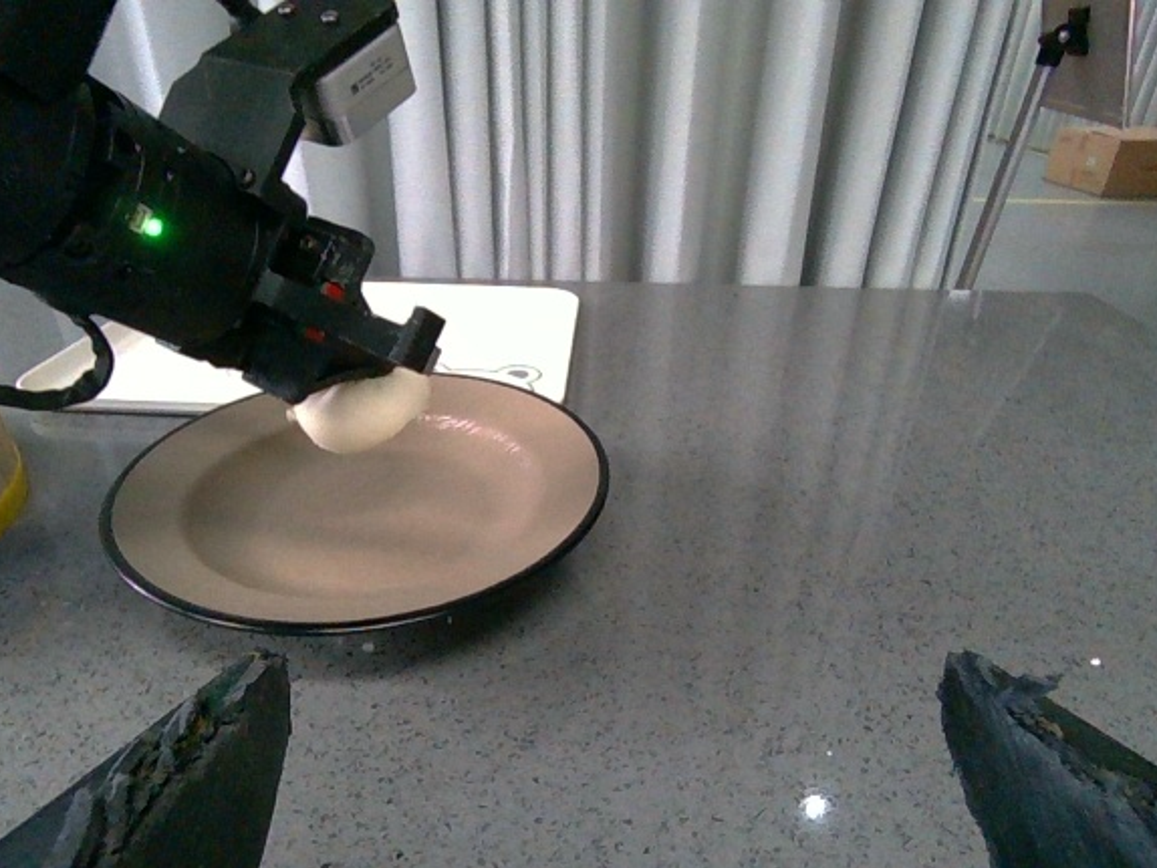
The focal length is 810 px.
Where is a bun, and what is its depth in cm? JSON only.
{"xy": [359, 411], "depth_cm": 30.6}
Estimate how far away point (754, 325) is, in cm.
69.2
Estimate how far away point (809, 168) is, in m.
0.734
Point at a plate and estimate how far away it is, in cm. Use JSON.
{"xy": [494, 524], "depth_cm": 37.9}
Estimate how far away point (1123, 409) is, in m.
0.540
